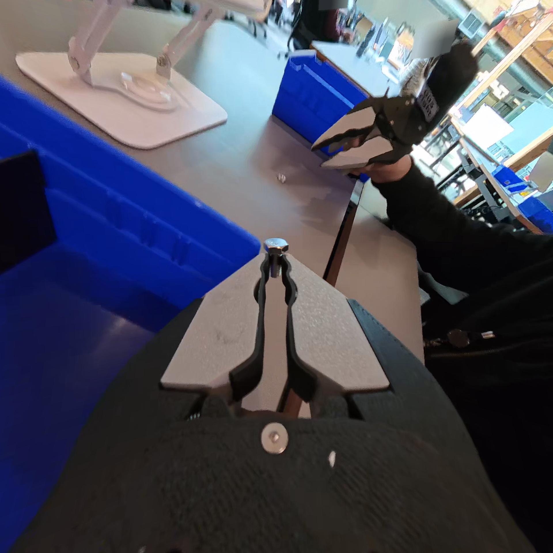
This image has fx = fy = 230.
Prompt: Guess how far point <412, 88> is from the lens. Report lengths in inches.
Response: Point <412, 88> sits about 83.6 in away.

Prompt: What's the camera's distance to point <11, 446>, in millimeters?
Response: 123 mm or so.

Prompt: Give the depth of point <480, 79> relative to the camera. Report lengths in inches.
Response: 187.6 in, roughly.

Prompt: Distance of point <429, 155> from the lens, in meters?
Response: Around 4.718 m.

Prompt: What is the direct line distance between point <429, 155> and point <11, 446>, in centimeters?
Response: Best guess: 617.9 cm.

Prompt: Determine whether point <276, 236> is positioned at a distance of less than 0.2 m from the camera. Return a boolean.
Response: false

